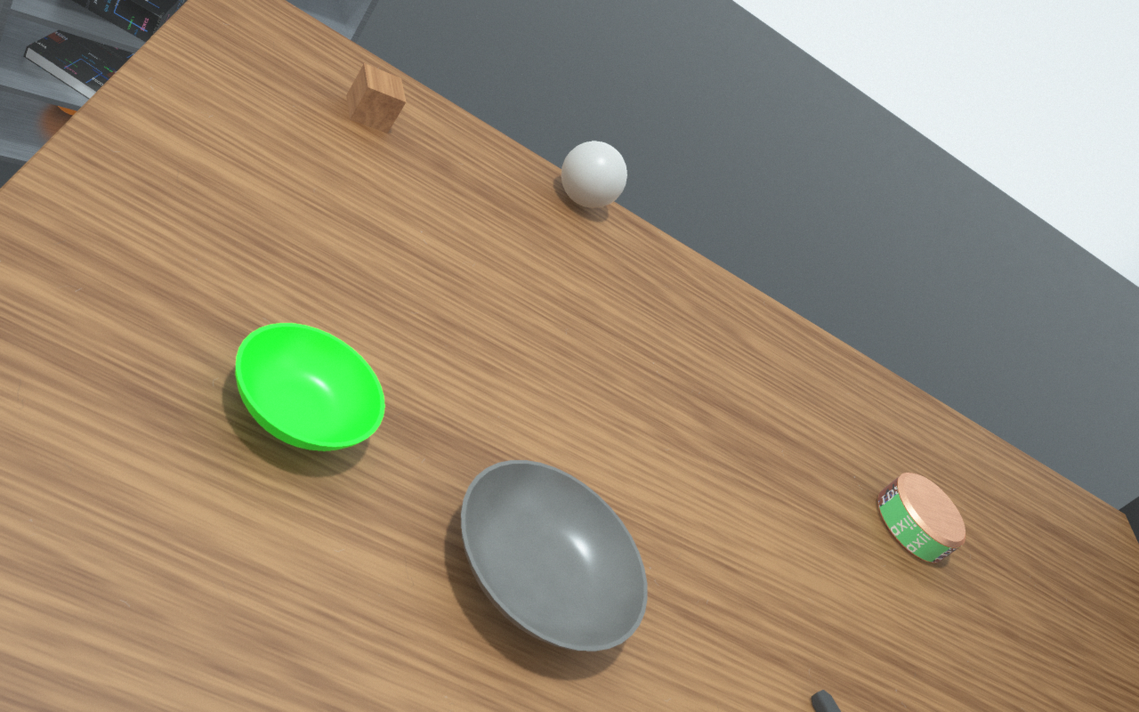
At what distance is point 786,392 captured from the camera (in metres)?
1.072

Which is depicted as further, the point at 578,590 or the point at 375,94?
the point at 375,94

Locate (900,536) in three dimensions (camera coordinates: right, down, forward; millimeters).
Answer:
(310, 169, 992)

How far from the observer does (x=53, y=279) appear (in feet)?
2.115

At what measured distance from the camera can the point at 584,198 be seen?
1.056 m

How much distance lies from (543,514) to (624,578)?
0.071 meters

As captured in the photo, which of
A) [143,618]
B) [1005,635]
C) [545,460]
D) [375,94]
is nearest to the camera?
[143,618]

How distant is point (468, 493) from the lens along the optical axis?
0.679 meters

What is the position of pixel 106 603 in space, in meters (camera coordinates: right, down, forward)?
(-0.231, 0.124, 0.530)

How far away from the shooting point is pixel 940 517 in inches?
39.52

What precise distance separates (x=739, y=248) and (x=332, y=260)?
255.3 cm

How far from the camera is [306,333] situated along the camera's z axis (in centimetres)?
69.9

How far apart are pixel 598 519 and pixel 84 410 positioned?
1.118ft

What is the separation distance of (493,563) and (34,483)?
0.904 feet

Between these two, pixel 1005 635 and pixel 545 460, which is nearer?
pixel 545 460

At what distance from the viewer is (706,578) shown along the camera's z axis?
80.6cm

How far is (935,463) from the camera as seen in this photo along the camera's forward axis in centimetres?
115.6
